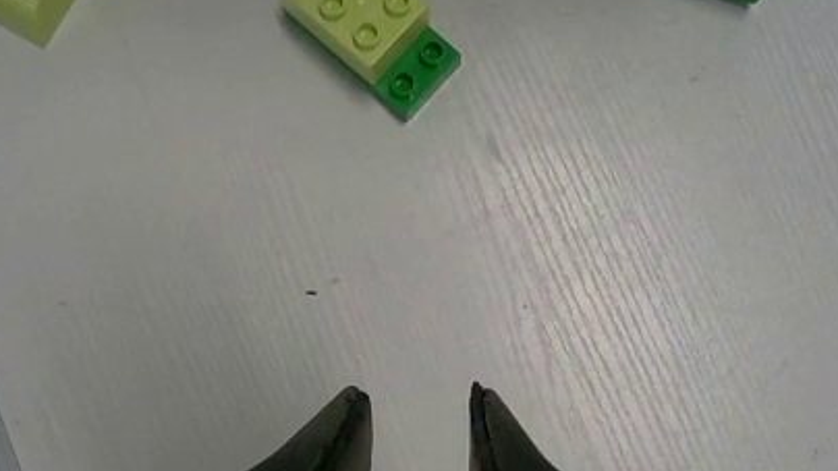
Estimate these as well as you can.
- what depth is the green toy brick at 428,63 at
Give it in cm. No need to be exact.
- Approximately 30 cm
